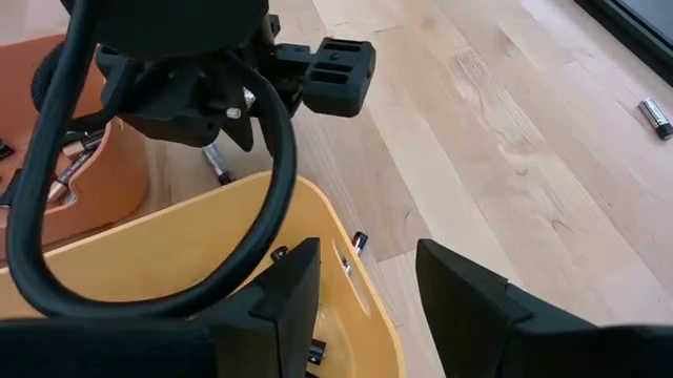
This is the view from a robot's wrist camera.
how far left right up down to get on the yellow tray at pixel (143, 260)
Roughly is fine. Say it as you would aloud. left by one hundred thirty millimetres; down by fifty-seven millimetres
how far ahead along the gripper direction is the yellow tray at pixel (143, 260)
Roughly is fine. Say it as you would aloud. eighty-one millimetres
